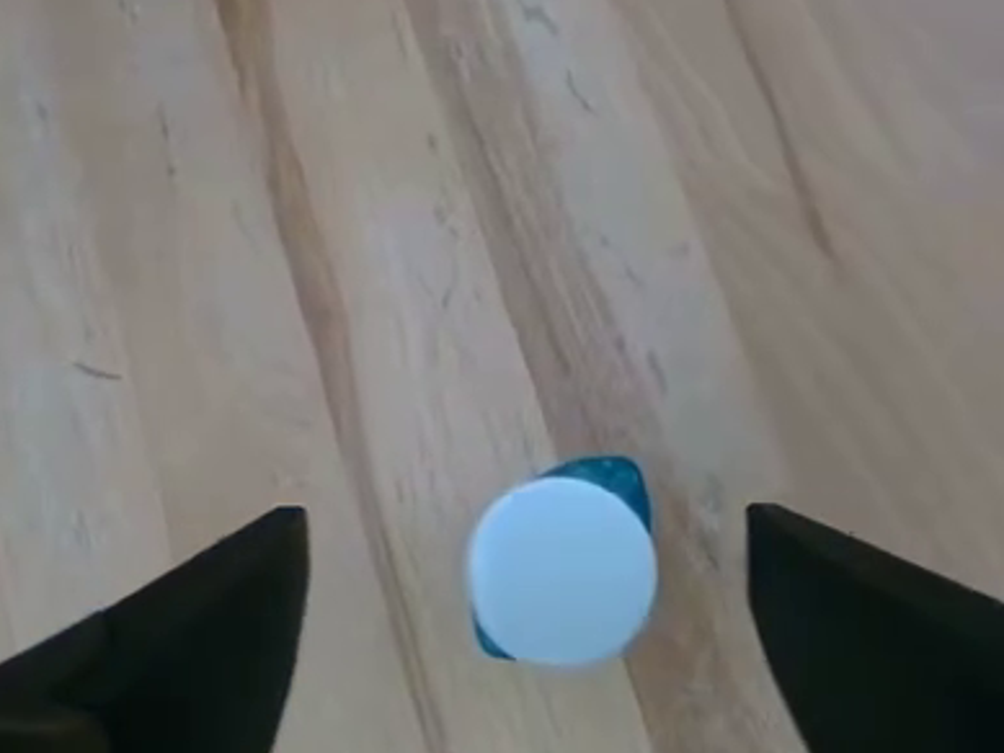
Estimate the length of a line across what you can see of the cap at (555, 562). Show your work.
Actual size ≈ 2.3 cm
Opposite edges: (468, 562), (656, 562)
Size in the image = 656 − 468 = 188 px
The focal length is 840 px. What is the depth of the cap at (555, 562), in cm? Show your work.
Distance = focal length × actual size ÷ size in the image = 840 × 2.3 ÷ 188 = 10.3 cm
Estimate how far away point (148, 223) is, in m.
0.215
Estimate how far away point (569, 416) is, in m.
0.190
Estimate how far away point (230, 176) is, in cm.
21.3
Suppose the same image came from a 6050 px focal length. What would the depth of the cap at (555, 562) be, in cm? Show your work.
Distance = focal length × actual size ÷ size in the image = 6050 × 2.3 ÷ 188 = 74.0 cm
